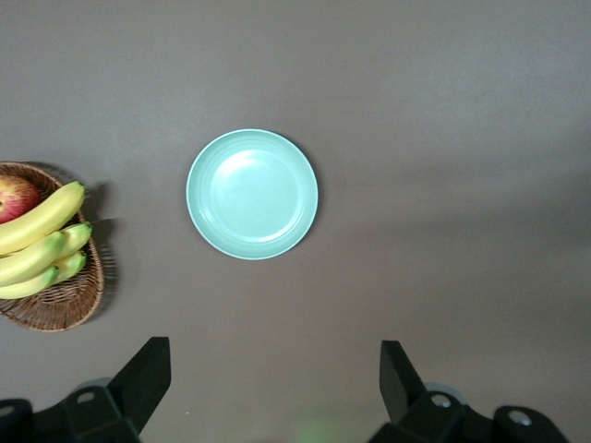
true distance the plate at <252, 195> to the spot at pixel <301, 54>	0.219 m
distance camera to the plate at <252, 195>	0.559 m
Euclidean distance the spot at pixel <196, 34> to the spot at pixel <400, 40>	0.295 m
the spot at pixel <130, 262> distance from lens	0.591 m
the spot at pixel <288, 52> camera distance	0.518 m
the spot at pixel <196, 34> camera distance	0.514 m
